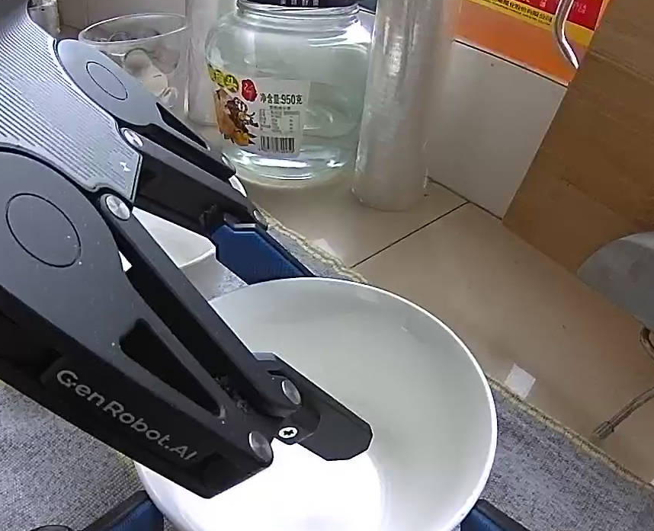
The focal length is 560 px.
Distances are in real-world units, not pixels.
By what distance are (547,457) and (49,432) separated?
0.707 feet

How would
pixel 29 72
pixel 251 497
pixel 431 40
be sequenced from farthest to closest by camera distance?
pixel 431 40 > pixel 251 497 > pixel 29 72

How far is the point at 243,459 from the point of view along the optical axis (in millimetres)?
105

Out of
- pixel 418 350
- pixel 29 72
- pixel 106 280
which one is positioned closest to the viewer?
pixel 106 280

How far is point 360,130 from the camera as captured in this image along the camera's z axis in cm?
37.3

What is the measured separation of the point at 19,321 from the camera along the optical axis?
0.074 m

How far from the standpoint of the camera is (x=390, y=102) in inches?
13.08

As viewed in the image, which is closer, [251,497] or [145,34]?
[251,497]

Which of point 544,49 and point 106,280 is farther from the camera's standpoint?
point 544,49

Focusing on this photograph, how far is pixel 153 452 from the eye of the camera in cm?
9.7

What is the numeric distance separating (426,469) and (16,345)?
0.116m

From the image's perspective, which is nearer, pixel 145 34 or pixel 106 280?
pixel 106 280

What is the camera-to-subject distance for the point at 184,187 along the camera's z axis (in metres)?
0.170

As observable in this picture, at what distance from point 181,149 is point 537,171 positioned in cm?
16.3

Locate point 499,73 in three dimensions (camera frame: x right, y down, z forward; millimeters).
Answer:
(108, -125, 337)

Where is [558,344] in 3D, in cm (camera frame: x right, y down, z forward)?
(12.5, 3.9, 28.6)

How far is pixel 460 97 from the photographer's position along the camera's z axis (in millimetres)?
364

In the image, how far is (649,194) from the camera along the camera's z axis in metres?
0.219

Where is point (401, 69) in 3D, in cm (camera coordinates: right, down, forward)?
(4.3, -11.6, 31.9)

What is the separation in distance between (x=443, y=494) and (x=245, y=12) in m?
0.305

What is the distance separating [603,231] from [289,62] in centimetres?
20.3

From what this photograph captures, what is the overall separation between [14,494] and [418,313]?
17.0 centimetres

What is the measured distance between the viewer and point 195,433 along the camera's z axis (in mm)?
97
